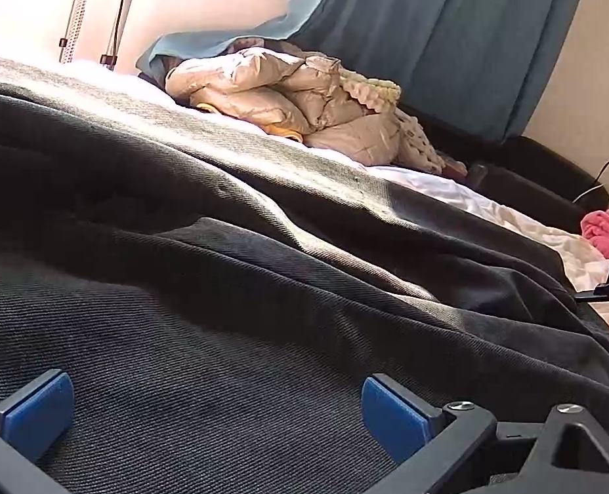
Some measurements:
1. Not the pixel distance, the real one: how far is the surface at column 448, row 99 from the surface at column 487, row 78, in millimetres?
Approx. 215 millimetres.
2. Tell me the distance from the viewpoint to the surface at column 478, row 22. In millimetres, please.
Approx. 1740 millimetres.
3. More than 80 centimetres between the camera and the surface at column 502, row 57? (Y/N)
Y.
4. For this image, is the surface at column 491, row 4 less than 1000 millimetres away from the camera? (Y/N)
N.
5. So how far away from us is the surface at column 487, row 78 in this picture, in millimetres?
Approx. 1887 millimetres.
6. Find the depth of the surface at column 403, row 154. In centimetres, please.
Approx. 140.3 centimetres.
